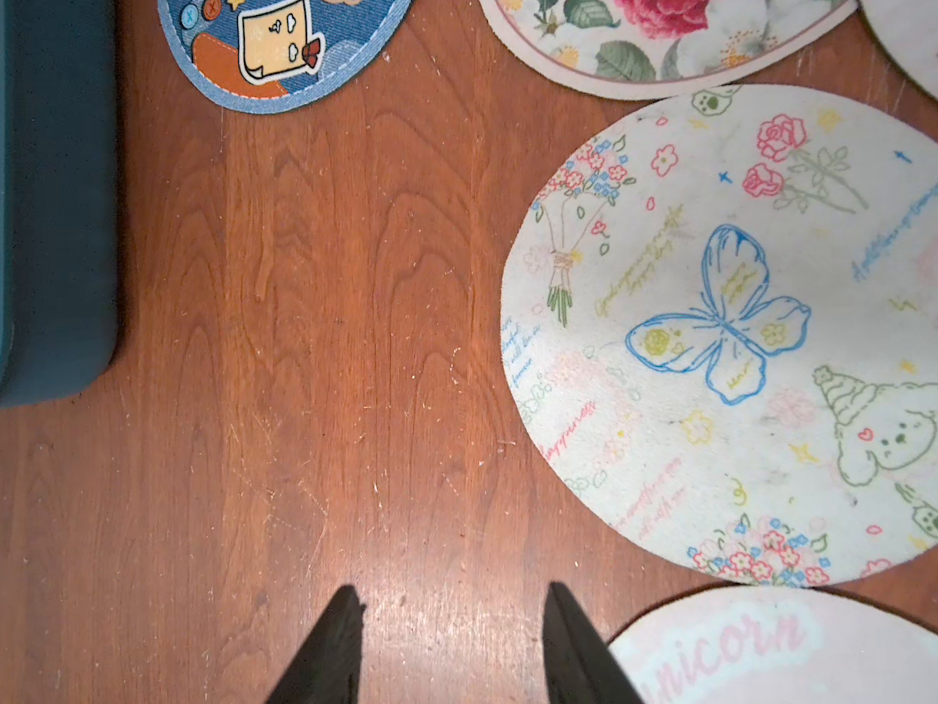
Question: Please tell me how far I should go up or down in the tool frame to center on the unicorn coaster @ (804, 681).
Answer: Down: 8.9 centimetres.

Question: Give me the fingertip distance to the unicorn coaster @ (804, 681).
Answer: Approximately 16.0 centimetres.

